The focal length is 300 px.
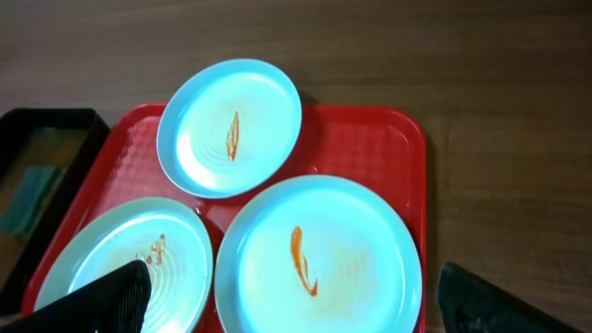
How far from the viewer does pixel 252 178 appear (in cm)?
34.6

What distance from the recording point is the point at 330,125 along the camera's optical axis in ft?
1.207

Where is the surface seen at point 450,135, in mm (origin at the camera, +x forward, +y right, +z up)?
(331, 174, 33)

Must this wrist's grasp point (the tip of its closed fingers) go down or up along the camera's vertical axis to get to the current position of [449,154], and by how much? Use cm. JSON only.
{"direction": "up", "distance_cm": 4.7}

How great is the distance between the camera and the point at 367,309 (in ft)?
0.863

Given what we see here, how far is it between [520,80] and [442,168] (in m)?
0.154

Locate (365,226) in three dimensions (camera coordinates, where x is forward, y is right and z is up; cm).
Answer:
(29.5, 7.1, -6.0)

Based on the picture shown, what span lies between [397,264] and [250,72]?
29.3 cm

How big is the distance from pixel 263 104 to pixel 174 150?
0.423 feet

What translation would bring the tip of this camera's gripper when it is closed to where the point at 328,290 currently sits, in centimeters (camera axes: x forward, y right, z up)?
(18.2, 3.3, -8.1)

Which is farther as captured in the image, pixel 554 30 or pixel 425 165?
pixel 554 30

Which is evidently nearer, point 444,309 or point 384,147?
point 444,309

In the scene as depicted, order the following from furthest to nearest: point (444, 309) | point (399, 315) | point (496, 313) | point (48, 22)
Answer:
point (48, 22), point (399, 315), point (444, 309), point (496, 313)

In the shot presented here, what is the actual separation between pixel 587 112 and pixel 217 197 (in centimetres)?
40.4

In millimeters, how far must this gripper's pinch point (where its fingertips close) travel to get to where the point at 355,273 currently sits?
205

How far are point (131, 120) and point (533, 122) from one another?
1.666 feet

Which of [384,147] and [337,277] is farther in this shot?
[384,147]

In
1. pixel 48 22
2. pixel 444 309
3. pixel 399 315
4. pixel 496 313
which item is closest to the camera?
pixel 496 313

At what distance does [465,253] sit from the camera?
0.887 ft

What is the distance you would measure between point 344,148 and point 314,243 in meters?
0.115

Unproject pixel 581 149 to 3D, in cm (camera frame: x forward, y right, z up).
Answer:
(29.5, 28.5, 1.6)

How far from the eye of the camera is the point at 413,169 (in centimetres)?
31.5

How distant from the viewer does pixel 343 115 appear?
36.3 cm

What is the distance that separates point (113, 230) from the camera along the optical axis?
0.353 m

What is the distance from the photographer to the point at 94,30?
60.6cm

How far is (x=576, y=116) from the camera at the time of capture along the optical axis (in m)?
0.313

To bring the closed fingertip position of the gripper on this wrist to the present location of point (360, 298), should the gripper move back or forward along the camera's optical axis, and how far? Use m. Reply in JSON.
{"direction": "forward", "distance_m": 0.174}
